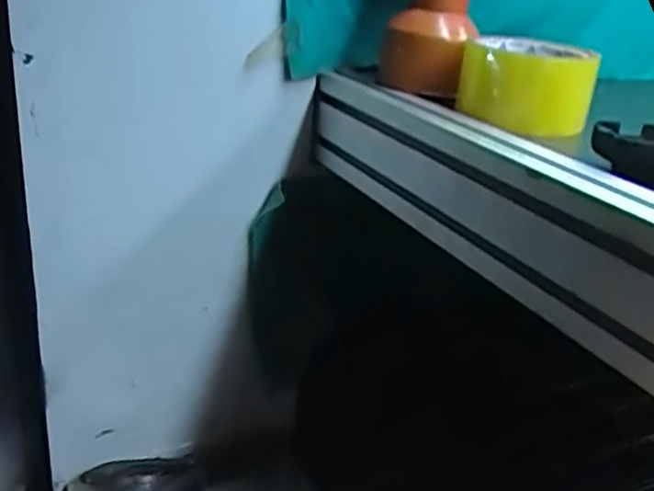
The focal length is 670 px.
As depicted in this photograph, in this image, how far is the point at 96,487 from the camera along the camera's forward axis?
0.65 m

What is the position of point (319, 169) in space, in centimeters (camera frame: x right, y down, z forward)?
(-0.7, -7.1, 63.5)

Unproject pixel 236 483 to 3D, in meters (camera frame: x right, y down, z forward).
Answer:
(-0.093, 0.244, 0.692)

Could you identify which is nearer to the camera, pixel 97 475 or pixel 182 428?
pixel 97 475

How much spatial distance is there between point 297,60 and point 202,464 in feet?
1.34

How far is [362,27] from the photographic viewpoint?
604 millimetres

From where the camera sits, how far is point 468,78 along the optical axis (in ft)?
1.62

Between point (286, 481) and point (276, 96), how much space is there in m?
0.40

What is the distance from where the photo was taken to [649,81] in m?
0.75

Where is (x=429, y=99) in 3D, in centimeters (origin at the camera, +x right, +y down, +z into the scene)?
(8.2, -11.7, 54.0)

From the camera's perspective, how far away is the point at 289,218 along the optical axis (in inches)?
25.29

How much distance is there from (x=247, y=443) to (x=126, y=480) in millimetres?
137

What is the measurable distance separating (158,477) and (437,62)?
477 mm

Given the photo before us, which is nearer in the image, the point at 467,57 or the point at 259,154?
the point at 467,57

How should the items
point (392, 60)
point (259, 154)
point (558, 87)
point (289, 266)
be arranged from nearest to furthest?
point (558, 87) < point (392, 60) < point (259, 154) < point (289, 266)

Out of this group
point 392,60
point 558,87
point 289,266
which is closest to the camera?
point 558,87

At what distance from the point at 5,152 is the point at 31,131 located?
11.7 centimetres

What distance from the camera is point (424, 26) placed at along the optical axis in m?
0.54

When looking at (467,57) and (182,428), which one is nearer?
(467,57)

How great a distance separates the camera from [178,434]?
2.378ft

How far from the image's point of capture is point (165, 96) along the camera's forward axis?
58.2 cm

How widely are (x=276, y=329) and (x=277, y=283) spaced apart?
0.196 feet

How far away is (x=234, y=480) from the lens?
694mm
